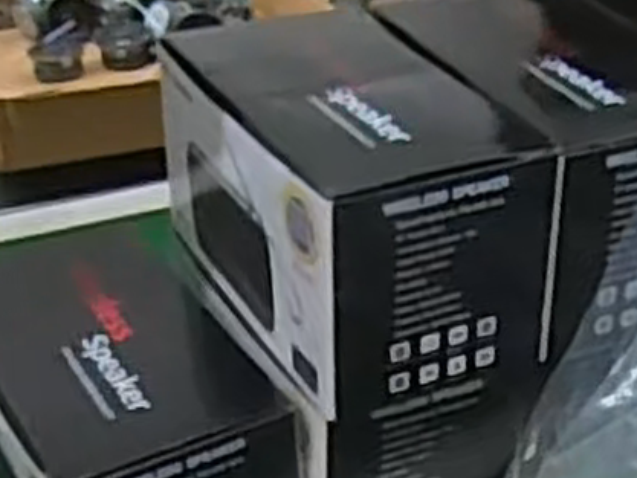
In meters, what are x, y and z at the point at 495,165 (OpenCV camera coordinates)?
(0.071, -0.029, 0.479)

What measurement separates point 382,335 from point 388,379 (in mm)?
26

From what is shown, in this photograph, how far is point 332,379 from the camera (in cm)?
48.6

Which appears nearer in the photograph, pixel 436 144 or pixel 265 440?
pixel 436 144

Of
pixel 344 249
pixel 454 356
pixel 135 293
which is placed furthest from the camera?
pixel 135 293

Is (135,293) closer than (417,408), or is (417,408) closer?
(417,408)

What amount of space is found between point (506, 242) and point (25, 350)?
0.218 meters

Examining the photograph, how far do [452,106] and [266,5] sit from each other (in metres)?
0.757

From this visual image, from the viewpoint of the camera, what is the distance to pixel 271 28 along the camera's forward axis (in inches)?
24.33

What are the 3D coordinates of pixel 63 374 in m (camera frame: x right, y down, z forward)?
(-0.110, 0.059, 0.524)

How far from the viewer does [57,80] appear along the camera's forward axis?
113.9 centimetres

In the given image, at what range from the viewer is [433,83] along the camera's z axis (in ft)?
1.792

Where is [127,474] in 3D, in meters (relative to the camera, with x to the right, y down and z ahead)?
(-0.074, 0.092, 0.469)

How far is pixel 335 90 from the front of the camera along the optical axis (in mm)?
537

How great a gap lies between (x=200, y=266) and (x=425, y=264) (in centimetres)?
16.8

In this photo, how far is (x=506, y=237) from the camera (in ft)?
1.598

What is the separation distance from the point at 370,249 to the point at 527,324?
0.098m

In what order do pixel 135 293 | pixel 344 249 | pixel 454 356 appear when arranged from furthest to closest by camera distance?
pixel 135 293, pixel 454 356, pixel 344 249

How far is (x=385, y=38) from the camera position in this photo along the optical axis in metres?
0.601

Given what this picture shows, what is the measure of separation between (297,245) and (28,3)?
0.844 metres

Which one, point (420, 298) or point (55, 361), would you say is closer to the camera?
point (420, 298)

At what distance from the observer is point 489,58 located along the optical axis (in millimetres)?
594

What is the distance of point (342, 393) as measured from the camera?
1.595 ft
